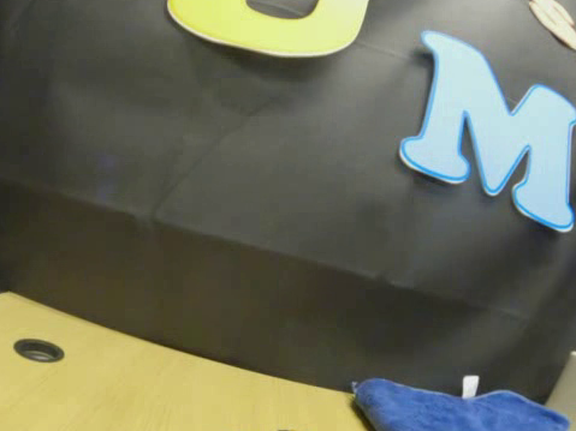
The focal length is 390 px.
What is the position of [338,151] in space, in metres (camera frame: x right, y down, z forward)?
(0.072, -0.104, 0.540)

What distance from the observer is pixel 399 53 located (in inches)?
22.64

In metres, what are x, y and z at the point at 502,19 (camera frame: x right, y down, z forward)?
(0.455, -0.491, 0.622)

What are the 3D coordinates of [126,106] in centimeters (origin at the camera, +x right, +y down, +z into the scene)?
(-21.9, -18.1, 48.6)

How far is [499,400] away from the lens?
1.651 feet

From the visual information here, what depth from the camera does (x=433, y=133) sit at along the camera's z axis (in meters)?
0.565

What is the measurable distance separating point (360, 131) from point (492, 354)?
0.464 metres

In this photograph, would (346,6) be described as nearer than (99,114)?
No

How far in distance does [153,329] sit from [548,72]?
0.918m

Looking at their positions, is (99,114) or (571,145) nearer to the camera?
(99,114)

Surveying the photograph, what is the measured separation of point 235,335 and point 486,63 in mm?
695

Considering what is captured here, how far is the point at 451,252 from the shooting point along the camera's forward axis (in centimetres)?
54.6

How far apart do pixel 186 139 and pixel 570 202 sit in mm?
671

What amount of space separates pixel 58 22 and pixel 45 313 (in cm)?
51.8

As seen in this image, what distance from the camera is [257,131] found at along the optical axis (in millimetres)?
528

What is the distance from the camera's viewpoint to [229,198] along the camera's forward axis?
51.4 centimetres

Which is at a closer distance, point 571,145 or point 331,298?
point 331,298

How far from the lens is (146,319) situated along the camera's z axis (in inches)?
19.45

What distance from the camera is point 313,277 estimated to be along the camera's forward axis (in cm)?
52.0

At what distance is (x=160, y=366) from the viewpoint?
0.418m

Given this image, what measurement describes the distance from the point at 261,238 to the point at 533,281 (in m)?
0.471
